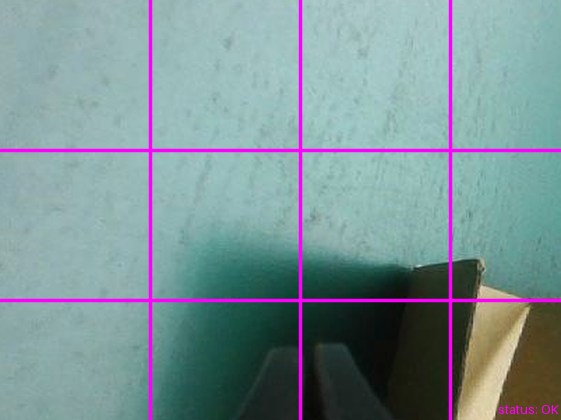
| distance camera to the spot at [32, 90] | 0.214 meters. |
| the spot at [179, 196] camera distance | 0.248 meters. |
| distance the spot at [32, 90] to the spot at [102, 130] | 0.025 meters. |
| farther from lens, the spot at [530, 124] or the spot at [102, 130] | The spot at [530, 124]. |
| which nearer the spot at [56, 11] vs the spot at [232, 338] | The spot at [56, 11]. |
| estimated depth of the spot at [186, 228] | 0.249 meters. |
